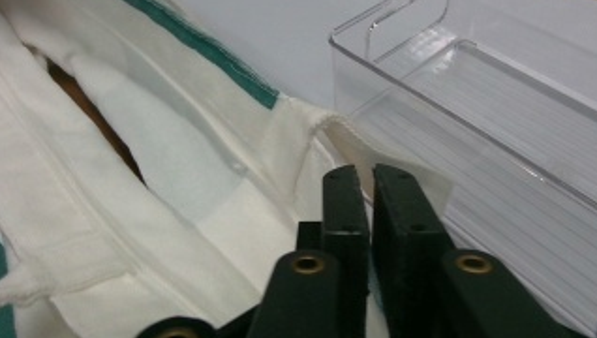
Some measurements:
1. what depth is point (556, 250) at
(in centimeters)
21cm.
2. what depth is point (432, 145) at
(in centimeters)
27cm.
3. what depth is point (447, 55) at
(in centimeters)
32cm.
